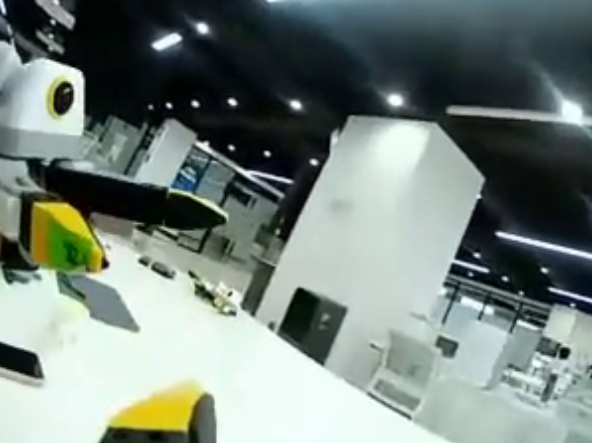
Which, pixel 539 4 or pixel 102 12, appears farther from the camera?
pixel 102 12

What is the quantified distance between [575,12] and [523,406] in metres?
2.161

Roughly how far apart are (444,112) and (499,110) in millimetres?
569

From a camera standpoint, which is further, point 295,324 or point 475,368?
point 295,324

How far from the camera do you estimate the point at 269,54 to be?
156.49 inches

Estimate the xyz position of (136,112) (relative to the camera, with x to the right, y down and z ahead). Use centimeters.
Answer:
(-271.1, -169.2, 638.8)

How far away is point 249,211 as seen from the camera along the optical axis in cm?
619.2

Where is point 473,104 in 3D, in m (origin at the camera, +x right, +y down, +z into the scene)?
(1.434, -0.972, 3.117)

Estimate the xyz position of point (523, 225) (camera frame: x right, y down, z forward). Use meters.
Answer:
(2.824, 0.078, 4.690)

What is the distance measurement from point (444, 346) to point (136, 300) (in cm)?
216.6

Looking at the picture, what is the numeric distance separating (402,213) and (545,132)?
55.59 inches

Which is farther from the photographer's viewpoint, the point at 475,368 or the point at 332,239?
the point at 332,239

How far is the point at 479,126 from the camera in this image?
11.360 ft

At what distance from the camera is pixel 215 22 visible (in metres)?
3.863

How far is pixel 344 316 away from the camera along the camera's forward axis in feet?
9.882

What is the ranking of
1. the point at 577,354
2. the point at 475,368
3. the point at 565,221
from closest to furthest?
the point at 475,368 < the point at 565,221 < the point at 577,354

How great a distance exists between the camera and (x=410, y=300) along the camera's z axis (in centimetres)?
335.4

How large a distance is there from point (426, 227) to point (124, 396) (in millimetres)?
3155

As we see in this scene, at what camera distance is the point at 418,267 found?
11.097 ft

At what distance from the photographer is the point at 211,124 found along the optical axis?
20.129 ft

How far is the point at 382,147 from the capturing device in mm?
3546

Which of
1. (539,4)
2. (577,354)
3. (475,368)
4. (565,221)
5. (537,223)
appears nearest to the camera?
(539,4)

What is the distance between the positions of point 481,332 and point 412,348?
0.487m
